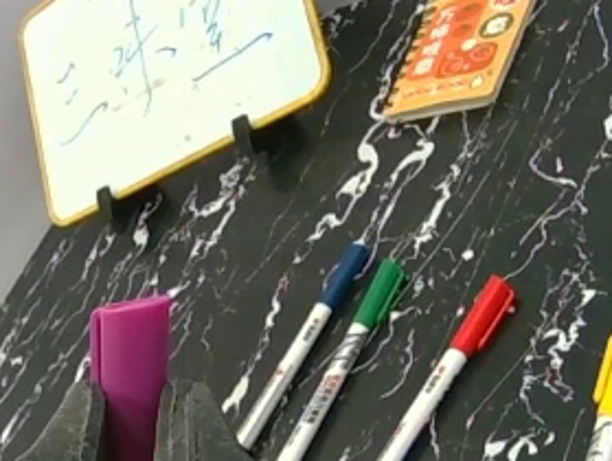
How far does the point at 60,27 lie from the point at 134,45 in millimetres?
100

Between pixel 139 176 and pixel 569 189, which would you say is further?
pixel 139 176

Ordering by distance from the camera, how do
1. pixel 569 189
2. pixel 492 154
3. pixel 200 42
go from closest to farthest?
pixel 569 189 → pixel 492 154 → pixel 200 42

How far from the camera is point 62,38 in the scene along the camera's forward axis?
2.522 feet

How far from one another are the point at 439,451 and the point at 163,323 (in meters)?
0.28

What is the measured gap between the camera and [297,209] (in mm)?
588

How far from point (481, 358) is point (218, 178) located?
325mm

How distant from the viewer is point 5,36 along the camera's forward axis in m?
0.84

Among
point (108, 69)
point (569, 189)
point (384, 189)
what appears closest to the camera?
point (569, 189)

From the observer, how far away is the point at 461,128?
1.752 feet

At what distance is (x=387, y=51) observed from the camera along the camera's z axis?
0.65 m

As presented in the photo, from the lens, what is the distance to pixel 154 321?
0.455ft

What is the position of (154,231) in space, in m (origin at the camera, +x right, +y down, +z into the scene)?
(-0.123, 0.001, 0.694)

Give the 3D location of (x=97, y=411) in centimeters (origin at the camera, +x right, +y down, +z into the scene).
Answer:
(-3.0, 2.6, 12.0)

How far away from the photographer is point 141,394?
138mm

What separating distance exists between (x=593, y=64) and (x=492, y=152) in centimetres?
7.0

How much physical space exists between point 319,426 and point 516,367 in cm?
10.6

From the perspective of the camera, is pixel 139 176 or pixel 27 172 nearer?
pixel 139 176

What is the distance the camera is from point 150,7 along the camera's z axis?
0.71m

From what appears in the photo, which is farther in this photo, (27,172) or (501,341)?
(27,172)

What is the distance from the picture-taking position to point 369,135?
590mm

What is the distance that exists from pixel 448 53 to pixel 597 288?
225 millimetres

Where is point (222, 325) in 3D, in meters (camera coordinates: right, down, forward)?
(-0.054, 0.062, 0.554)
